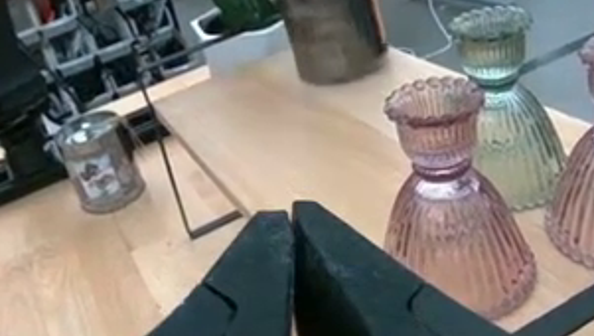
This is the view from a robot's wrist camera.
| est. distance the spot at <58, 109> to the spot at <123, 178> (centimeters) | 16.3 |
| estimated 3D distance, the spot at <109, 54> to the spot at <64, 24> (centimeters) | 20.2 |
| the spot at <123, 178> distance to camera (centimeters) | 70.1 |
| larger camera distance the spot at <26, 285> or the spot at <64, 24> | spot at <64, 24> |
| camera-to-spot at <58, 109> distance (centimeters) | 78.6 |
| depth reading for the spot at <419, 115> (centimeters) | 26.4 |
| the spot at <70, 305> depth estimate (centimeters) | 57.6 |
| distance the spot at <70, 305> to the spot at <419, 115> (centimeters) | 42.9 |
